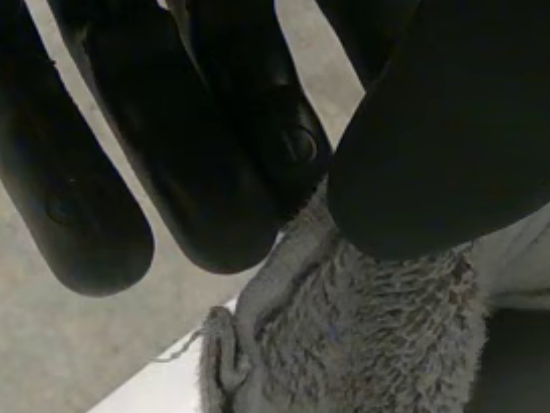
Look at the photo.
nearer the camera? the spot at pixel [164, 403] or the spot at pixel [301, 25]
The spot at pixel [164, 403] is in front.

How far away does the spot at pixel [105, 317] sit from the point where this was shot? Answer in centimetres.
I'd estimate 71.7 centimetres.

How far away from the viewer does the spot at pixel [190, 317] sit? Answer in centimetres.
73.4 centimetres.

